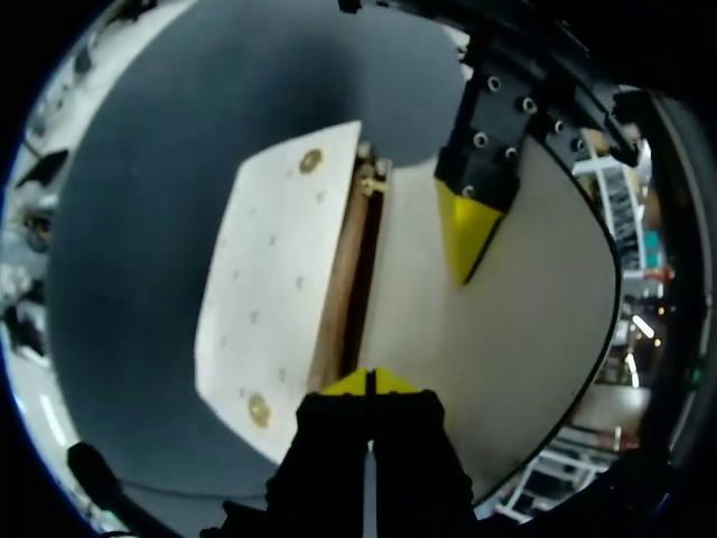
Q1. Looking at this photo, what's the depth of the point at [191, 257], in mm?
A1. around 177mm

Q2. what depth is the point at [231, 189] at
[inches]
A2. around 7.7in

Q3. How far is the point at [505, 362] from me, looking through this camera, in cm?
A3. around 6.7cm

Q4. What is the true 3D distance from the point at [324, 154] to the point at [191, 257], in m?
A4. around 0.158m

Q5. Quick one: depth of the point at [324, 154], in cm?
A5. around 12.9cm

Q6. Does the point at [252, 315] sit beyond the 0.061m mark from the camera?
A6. yes

